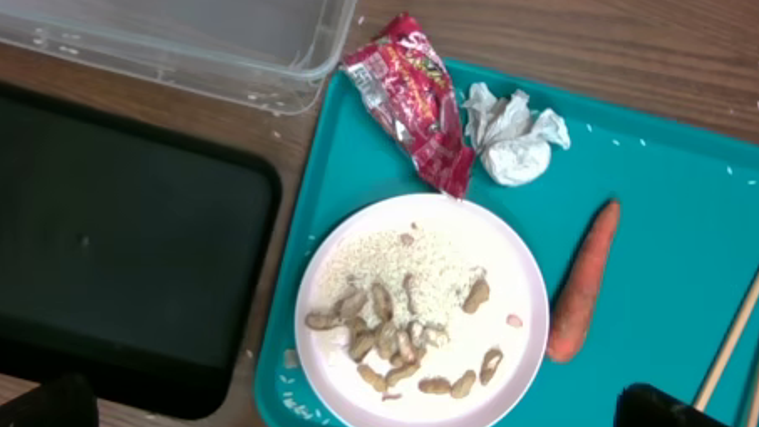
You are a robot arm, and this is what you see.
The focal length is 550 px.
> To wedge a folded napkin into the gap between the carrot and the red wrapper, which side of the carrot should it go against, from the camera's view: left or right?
Left.
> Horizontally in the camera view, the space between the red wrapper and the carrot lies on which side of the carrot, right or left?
Left.
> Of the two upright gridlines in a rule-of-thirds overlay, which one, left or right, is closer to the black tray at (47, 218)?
Left.
